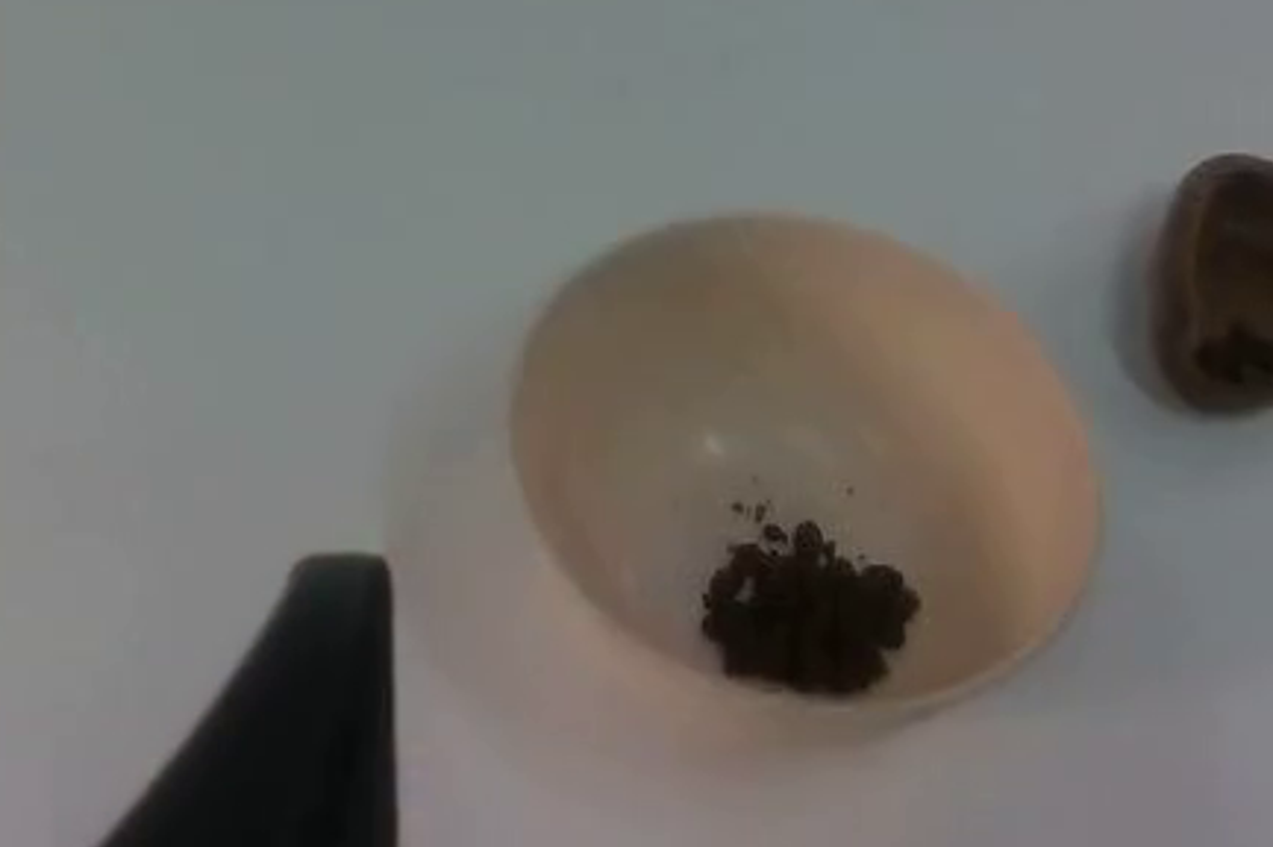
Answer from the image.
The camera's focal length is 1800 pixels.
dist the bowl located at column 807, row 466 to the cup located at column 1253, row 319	15.1 cm.
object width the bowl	13.2 cm.
